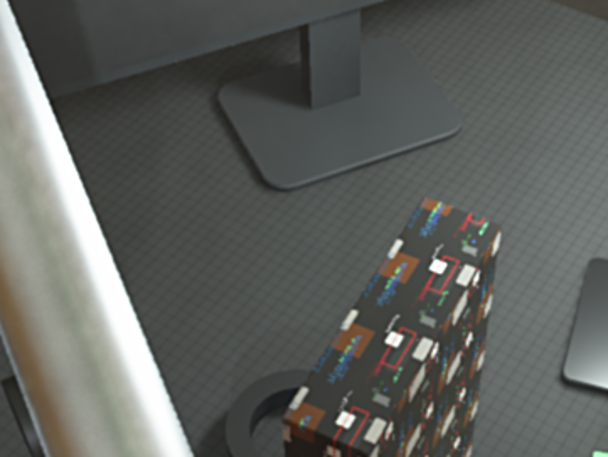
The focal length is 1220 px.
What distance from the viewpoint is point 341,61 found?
4.036 feet

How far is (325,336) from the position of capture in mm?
1076

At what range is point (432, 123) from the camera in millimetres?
1243

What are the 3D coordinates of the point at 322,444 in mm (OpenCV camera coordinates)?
(10, 120, 680)

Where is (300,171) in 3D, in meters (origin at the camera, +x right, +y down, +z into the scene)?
(-0.003, -0.056, 1.202)

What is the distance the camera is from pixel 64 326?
1.604 ft

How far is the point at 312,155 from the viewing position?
1.216 meters

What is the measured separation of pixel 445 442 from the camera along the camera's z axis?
33.88 inches

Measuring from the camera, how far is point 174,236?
1.162 meters

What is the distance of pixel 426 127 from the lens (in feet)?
4.066

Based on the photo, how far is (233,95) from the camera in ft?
4.201
